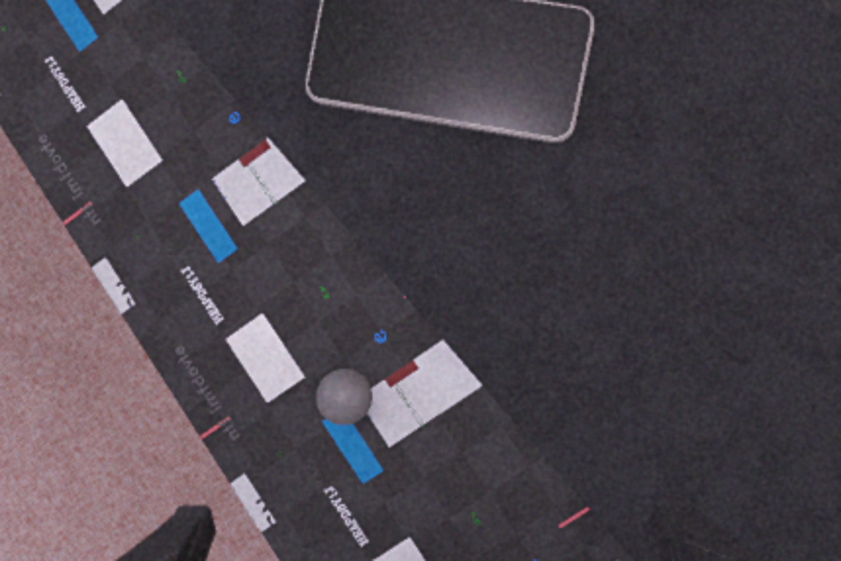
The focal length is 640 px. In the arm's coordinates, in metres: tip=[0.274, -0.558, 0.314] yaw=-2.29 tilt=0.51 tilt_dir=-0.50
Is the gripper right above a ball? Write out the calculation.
Ball: pixel (344, 397)
Spot straight below the gripper: (480, 371)
Gap right in the image ≈ -0.071 m
Gap up in the image ≈ -0.010 m
Image right, in the arm's axes = (cos(yaw), sin(yaw)) = (cos(-2.29), sin(-2.29)) = (-0.659, -0.752)
Image up, in the arm's axes = (-sin(yaw), cos(yaw)) = (0.752, -0.659)
Move = gap right × image right + gap up × image up = -0.071 × (-0.659, -0.752) + (-0.010) × (0.752, -0.659) = (0.039, 0.060) m
Goal = tip + move = (0.274, -0.558) + (0.039, 0.060) = (0.313, -0.498) m
Length of the move = √(0.039² + 0.060²) = 0.072 m
Lined up (within 0.02 m)? 0.072 ≥ 0.02, so no
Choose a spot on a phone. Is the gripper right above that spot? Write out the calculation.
Phone: pixel (449, 55)
Spot straight below the gripper: (480, 371)
Gap right in the image ≈ -0.014 m
Gap up in the image ≈ 0.174 m
Image right, in the arm's axes = (cos(yaw), sin(yaw)) = (cos(-2.29), sin(-2.29)) = (-0.659, -0.752)
Image up, in the arm's axes = (-sin(yaw), cos(yaw)) = (0.752, -0.659)
Move = gap right × image right + gap up × image up = -0.014 × (-0.659, -0.752) + 0.174 × (0.752, -0.659) = (0.140, -0.104) m
Goal = tip + move = (0.274, -0.558) + (0.140, -0.104) = (0.414, -0.662) m
Length of the move = √(0.140² + (-0.104)²) = 0.174 m
Lined up (within 0.02 m)? 0.174 ≥ 0.02, so no
